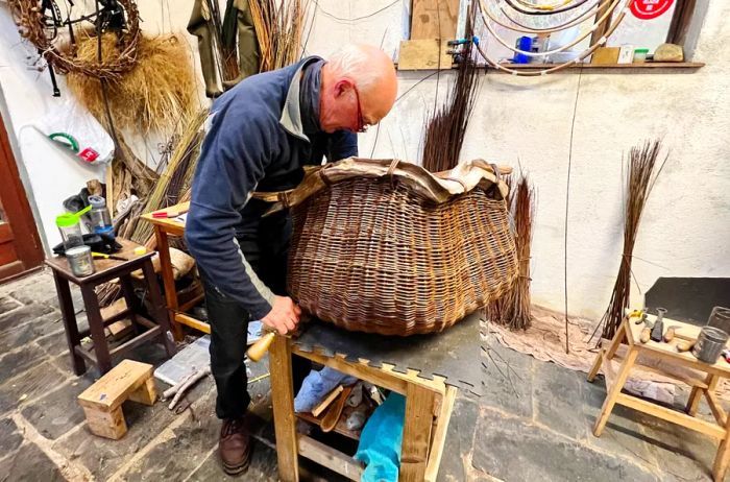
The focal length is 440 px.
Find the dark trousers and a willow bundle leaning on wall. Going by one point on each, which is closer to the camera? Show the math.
Dark trousers: pixel (239, 319), depth ≈ 150.7 cm
Willow bundle leaning on wall: pixel (631, 225), depth ≈ 223.1 cm
Depths: 150.7 < 223.1
Closer to the camera: dark trousers
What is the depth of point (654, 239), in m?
2.281
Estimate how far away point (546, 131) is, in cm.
233.8
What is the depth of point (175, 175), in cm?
306.1
